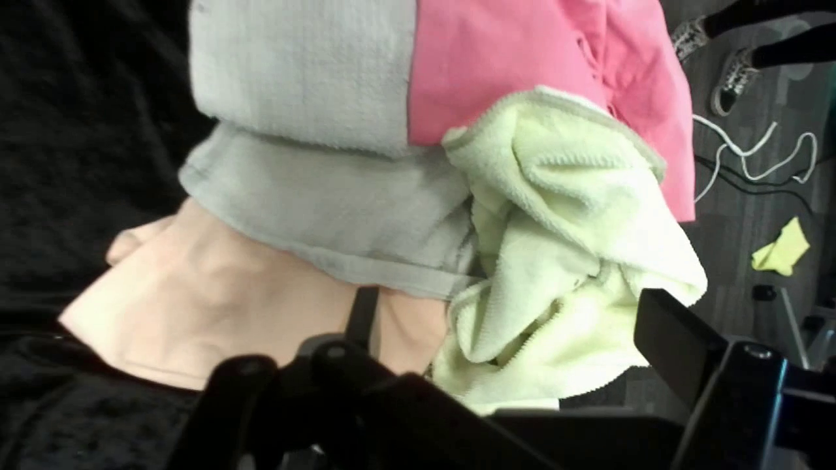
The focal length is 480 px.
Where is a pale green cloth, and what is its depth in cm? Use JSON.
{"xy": [584, 242], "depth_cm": 22.9}
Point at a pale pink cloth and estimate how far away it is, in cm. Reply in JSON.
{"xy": [204, 297], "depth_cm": 26.8}
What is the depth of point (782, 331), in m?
2.054
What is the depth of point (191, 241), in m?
0.274
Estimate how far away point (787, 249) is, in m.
2.065
